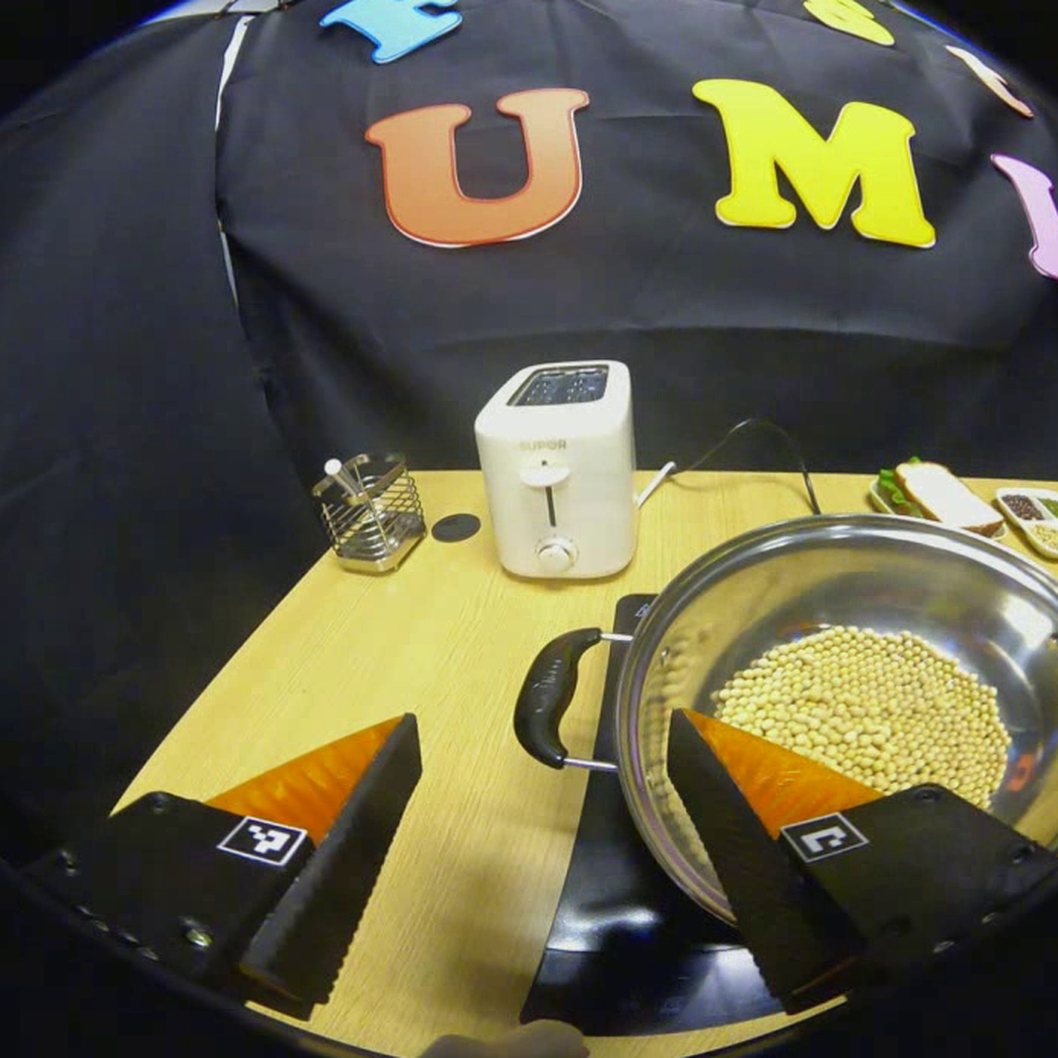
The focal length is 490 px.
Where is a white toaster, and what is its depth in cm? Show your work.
Position in the image: (552, 424)
Edge pixels: (484, 474), (635, 466)
Apparent span = sqrt((635 - 484)**2 + (474 - 466)**2) = 151 px
True span ~ 11.7 cm
Distance from the camera = focal length * true span / apparent span = 490 * 11.7 / 151 = 38.0 cm
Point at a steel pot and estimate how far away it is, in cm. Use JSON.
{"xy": [892, 573], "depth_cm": 23.7}
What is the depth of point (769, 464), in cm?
63.8
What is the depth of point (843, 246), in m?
0.479
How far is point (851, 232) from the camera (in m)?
0.465
